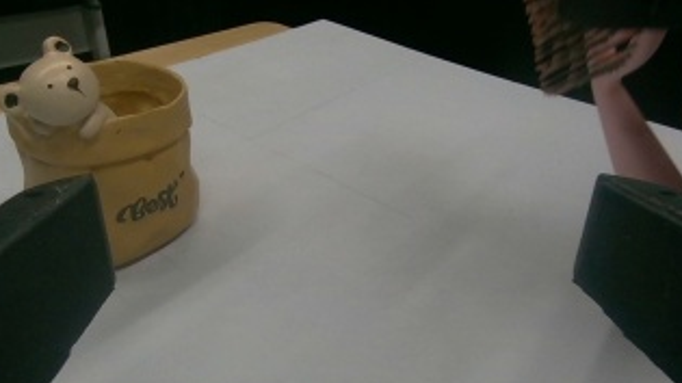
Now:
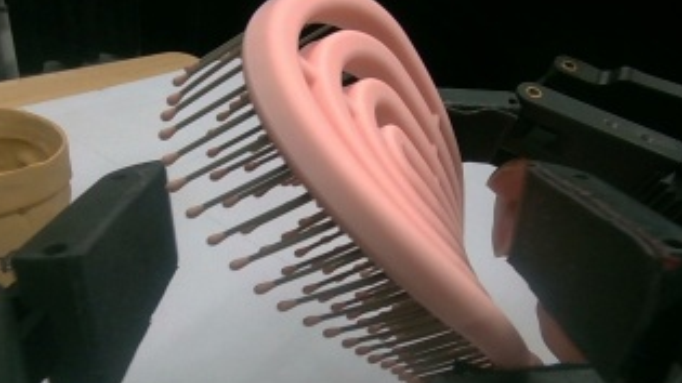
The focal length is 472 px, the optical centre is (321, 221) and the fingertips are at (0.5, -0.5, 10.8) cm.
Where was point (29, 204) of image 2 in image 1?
[154, 150]
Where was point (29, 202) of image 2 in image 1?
[154, 147]
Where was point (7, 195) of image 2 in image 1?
[136, 139]
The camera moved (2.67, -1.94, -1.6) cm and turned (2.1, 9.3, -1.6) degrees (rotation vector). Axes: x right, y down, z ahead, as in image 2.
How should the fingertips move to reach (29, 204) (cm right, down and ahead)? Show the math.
In image 1: (154, 150)
Lens distortion: small
With the camera's turn undone = (154, 150) rotated by (-2.1, -9.3, 1.6) degrees = (65, 157)
Disparity in y = 157 - 204 = -47 px
Pixels from centre = 157 - 221 = -64 px
Depth = (focal length · move down - pixels from centre · move ahead) / disparity = (472 · (-1.94) - (-64) · (-1.6)) / (-47) = (-915.68 - 102.4) / (-47) = -1018.08 / (-47) = 21.7 cm
Right of the camera ≈ -13.6 cm
Down from the camera ≈ -0.8 cm
Offset = (right, down, depth) - fingertips = (-13.6, -0.8, 21.7) - (0.5, -0.5, 10.8) = (-14.1, -0.3, 10.9) cm
Between the fingers? no
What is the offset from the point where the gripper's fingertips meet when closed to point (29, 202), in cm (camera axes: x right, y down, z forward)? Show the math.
In image 1: (154, 147)
Lens distortion: small
With the camera's turn undone = (154, 147) rotated by (-2.1, -9.3, 1.6) degrees = (65, 154)
Disparity in y = 154 - 202 = -48 px
Pixels from centre = 154 - 221 = -67 px
Depth = (focal length · move down - pixels from centre · move ahead) / disparity = (472 · (-1.94) - (-67) · (-1.6)) / (-48) = (-915.68 - 107.2) / (-48) = -1022.88 / (-48) = 21.3 cm
Right of the camera ≈ -13.4 cm
Down from the camera ≈ -0.9 cm
Offset = (right, down, depth) - fingertips = (-13.4, -0.9, 21.3) - (0.5, -0.5, 10.8) = (-13.9, -0.4, 10.5) cm
Between the fingers? no
